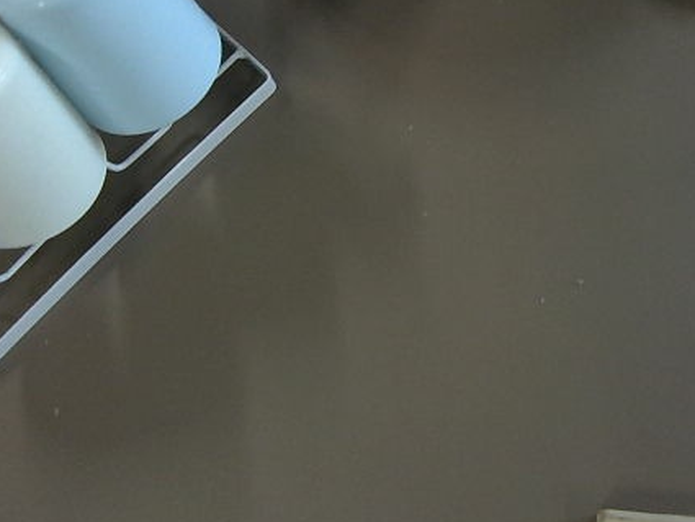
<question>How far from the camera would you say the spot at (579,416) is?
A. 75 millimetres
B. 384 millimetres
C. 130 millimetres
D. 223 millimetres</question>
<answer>B</answer>
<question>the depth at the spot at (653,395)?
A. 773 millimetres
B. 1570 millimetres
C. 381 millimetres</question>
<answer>C</answer>
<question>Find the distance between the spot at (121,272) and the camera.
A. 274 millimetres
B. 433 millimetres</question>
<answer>B</answer>
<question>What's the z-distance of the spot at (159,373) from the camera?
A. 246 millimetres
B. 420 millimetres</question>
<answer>B</answer>
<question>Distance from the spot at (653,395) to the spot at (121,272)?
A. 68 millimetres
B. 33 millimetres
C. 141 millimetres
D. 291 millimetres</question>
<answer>D</answer>
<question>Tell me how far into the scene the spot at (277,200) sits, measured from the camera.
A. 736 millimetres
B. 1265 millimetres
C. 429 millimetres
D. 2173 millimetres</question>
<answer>C</answer>
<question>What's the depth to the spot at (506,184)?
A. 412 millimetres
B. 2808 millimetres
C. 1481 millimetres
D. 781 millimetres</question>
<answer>A</answer>
